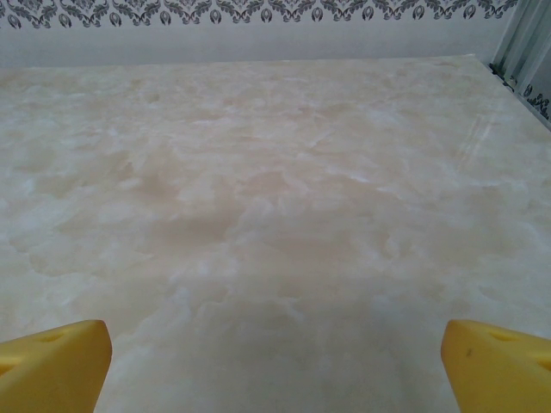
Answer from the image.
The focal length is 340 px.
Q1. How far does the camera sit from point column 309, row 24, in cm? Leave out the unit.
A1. 40.5

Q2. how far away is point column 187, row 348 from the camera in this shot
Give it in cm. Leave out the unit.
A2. 17.4

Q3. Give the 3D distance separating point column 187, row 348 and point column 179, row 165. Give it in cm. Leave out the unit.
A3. 15.1

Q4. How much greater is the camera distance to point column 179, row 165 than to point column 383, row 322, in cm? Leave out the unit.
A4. 9.2

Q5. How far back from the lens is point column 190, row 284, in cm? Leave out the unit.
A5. 20.0

